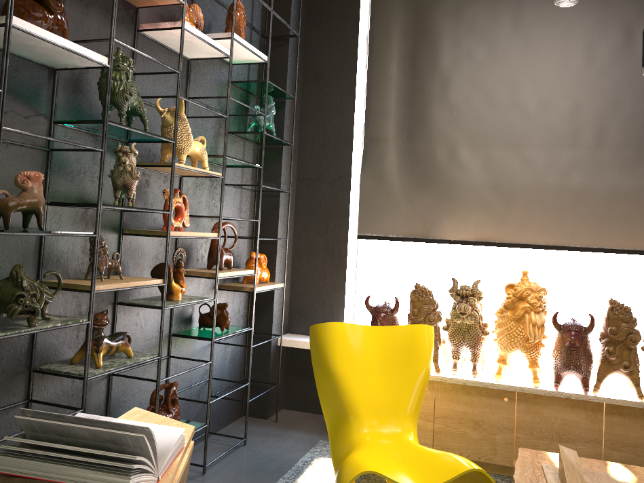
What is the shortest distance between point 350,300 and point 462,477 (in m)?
2.01

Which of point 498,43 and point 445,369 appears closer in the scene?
point 445,369

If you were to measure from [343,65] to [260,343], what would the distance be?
2.13 meters

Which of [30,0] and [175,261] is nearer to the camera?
[30,0]

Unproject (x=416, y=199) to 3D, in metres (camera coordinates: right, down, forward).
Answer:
(0.68, -0.30, 4.29)

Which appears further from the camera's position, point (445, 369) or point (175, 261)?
point (445, 369)

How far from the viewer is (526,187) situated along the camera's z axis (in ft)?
13.2

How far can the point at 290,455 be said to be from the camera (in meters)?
3.68

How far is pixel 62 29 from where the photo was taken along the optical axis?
2185 millimetres

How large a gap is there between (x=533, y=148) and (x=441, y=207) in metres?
0.73

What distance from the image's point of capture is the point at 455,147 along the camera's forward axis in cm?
417

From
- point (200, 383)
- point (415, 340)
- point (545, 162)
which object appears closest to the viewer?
point (415, 340)

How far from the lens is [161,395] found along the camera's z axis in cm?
312

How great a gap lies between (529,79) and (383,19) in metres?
1.16

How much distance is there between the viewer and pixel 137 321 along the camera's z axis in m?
3.10

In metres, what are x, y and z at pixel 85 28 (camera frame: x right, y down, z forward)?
(-1.04, -0.94, 2.57)

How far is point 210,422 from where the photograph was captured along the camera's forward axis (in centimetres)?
392

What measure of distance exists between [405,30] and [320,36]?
2.15ft

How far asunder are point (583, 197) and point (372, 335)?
184 cm

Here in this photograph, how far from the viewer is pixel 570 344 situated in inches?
130

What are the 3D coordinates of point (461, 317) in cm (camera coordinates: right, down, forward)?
(81, 44, 354)

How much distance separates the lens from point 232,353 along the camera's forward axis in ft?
13.6

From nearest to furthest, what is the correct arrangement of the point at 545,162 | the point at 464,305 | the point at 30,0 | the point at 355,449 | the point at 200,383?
1. the point at 30,0
2. the point at 355,449
3. the point at 464,305
4. the point at 200,383
5. the point at 545,162
